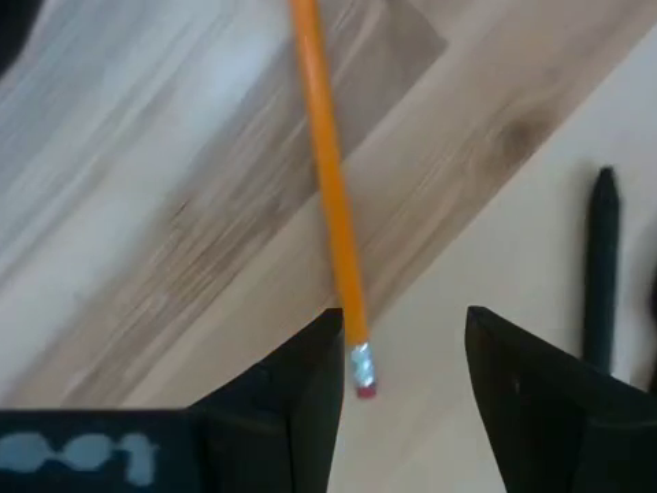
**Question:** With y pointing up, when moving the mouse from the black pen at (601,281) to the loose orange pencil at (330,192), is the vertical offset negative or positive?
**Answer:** positive

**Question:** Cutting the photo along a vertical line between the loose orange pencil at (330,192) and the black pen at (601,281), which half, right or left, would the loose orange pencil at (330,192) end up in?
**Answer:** left

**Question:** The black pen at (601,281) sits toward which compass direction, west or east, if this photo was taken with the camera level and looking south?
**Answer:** west

